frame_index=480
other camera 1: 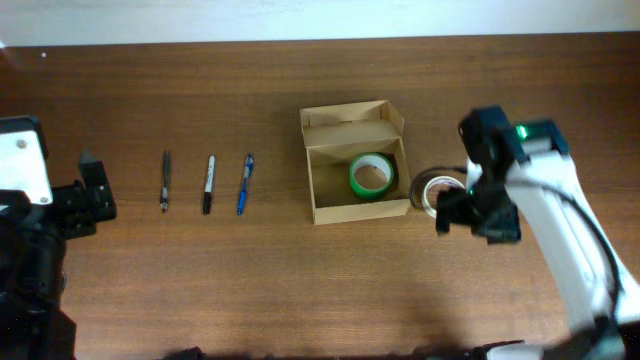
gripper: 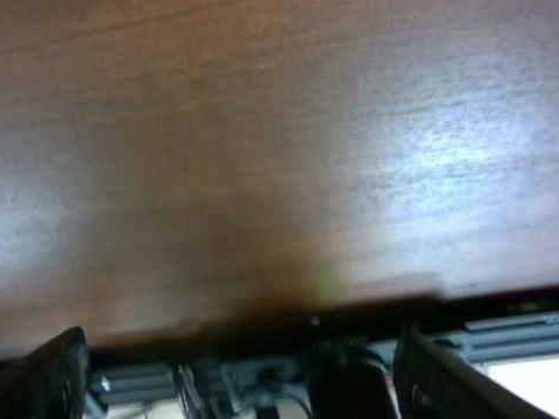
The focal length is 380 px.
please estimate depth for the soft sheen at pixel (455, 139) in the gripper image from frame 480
Its depth is about 23.8 centimetres.
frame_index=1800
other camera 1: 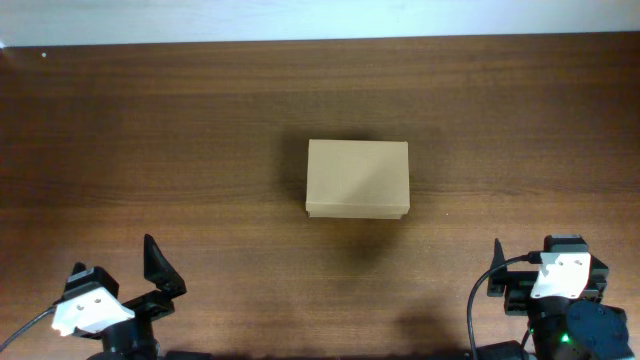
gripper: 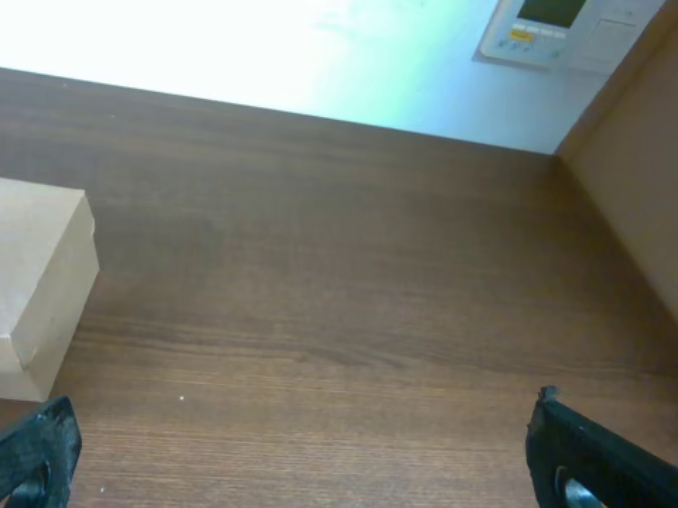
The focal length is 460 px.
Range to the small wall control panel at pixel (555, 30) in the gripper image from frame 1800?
Looks like 64.1 centimetres.
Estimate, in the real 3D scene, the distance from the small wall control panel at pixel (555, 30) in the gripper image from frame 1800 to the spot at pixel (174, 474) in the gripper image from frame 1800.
My estimate is 69.7 centimetres.
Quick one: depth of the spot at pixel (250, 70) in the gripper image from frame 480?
Around 20.4 centimetres.
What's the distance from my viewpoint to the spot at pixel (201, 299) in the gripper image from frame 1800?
Somewhere near 42.3 centimetres.
